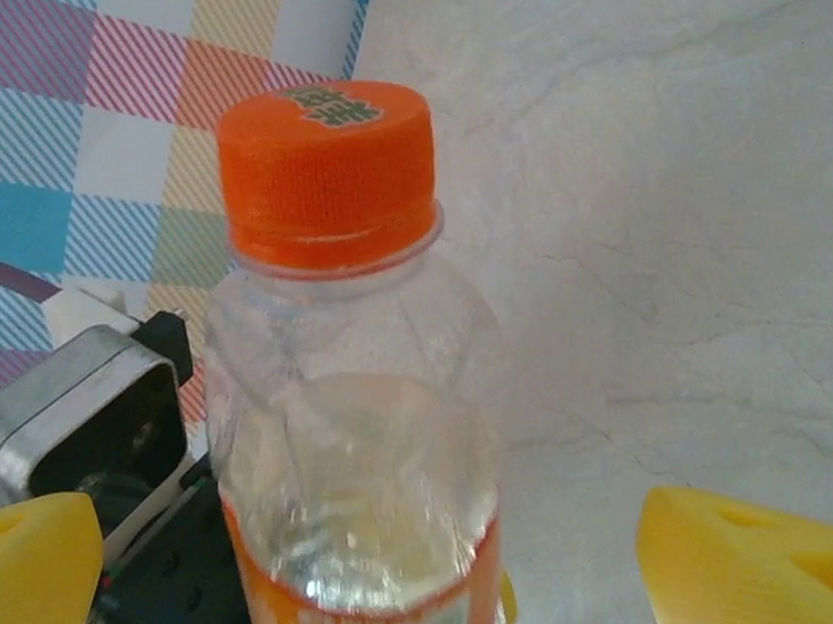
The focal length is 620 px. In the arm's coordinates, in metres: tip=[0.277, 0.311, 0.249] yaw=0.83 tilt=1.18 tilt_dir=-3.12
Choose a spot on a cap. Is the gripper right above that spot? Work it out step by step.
Cap: at (326, 163)
Where the gripper would land: (400, 520)
Error right in the picture ≈ 0.012 m, ignoring height (the point only appears left of the landing spot because of the viewpoint)
Error up in the picture ≈ 0.050 m
Picture right, in the arm's axes = (cos(yaw), sin(yaw)) = (cos(0.83), sin(0.83)) = (0.675, 0.738)
Picture up, in the arm's axes = (-sin(yaw), cos(yaw)) = (-0.738, 0.675)
Move = error right * picture right + error up * picture up = 0.012 * (0.675, 0.738) + 0.050 * (-0.738, 0.675) = (-0.029, 0.043) m
Target = tip + move = (0.277, 0.311) + (-0.029, 0.043) = (0.248, 0.354) m
Length of the move = sqrt((-0.029)^2 + 0.043^2) = 0.052 m
Lined up (within 0.02 m)? 0.052 >= 0.02, so no
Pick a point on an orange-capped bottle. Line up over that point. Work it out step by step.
Orange-capped bottle: at (354, 348)
Where the gripper would land: (400, 520)
Error right in the picture ≈ -0.001 m
Error up in the picture ≈ 0.026 m
Picture right, in the arm's axes = (cos(yaw), sin(yaw)) = (cos(0.83), sin(0.83)) = (0.675, 0.738)
Picture up, in the arm's axes = (-sin(yaw), cos(yaw)) = (-0.738, 0.675)
Move = error right * picture right + error up * picture up = -0.001 * (0.675, 0.738) + 0.026 * (-0.738, 0.675) = (-0.020, 0.017) m
Target = tip + move = (0.277, 0.311) + (-0.020, 0.017) = (0.257, 0.328) m
Length of the move = sqrt((-0.020)^2 + 0.017^2) = 0.026 m
Lined up to begin with (within 0.02 m)? 0.026 >= 0.02, so no
